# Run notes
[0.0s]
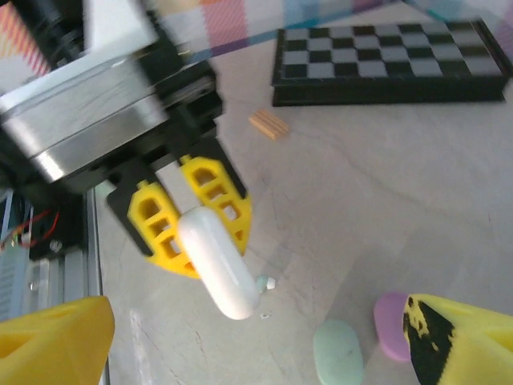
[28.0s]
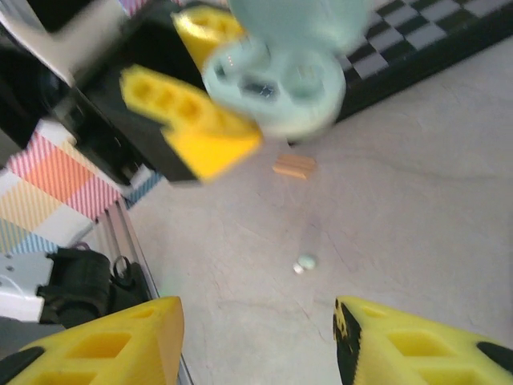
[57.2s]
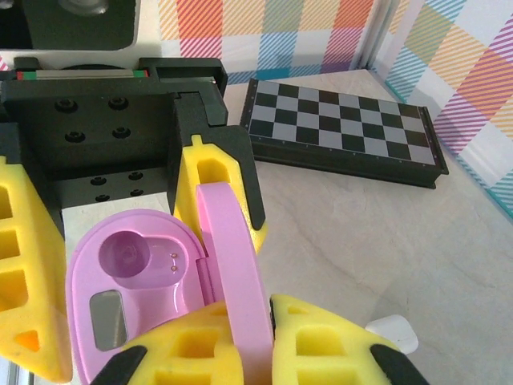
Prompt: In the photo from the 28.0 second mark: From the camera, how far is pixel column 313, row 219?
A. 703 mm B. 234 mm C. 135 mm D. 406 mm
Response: D

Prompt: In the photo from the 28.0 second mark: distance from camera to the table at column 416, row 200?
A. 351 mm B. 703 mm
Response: A

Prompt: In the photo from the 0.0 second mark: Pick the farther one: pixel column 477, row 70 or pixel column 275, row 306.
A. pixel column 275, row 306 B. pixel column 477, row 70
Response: B

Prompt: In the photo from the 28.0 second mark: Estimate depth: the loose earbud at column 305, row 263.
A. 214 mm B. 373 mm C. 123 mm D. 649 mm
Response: B

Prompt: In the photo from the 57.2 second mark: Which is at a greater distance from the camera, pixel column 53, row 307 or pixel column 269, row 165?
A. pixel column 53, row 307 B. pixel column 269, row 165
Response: B

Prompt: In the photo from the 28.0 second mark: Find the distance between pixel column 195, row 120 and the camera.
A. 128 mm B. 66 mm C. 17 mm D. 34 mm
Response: A

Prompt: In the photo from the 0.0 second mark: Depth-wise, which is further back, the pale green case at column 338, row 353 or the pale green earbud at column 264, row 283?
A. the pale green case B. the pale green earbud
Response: B

